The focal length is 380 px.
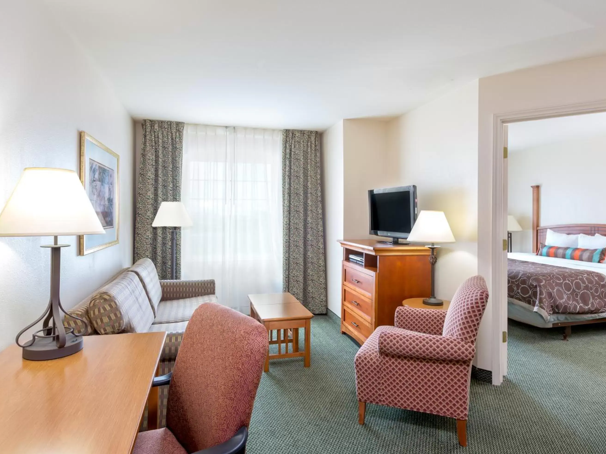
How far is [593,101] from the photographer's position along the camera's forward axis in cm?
251

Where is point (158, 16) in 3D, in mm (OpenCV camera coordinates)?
(-790, -1160, 2098)

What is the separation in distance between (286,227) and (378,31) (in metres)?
2.97

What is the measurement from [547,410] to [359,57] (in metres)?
2.71

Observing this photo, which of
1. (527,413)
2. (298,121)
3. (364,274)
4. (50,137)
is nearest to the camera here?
(50,137)

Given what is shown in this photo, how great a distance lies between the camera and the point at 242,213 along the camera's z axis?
16.0 ft

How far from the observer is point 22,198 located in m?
1.33

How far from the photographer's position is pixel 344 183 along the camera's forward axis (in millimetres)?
4298

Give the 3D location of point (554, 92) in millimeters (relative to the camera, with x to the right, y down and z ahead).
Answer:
(1783, -957, 2629)

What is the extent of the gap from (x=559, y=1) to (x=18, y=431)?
2.76m

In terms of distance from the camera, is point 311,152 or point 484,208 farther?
point 311,152

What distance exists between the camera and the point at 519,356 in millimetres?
3458

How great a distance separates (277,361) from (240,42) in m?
2.57

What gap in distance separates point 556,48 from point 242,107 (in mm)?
2678

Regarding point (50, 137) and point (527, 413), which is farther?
point (527, 413)

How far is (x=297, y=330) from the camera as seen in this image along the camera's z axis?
333 cm

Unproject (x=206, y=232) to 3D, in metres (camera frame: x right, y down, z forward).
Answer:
(-1.20, 0.07, 4.75)

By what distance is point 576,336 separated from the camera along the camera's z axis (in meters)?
3.99

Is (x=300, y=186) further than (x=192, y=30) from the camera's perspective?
Yes

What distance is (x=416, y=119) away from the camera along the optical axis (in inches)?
150

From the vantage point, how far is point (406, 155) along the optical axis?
401 cm

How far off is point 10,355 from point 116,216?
219 cm

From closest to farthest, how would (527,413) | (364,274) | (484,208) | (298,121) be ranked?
1. (527,413)
2. (484,208)
3. (364,274)
4. (298,121)
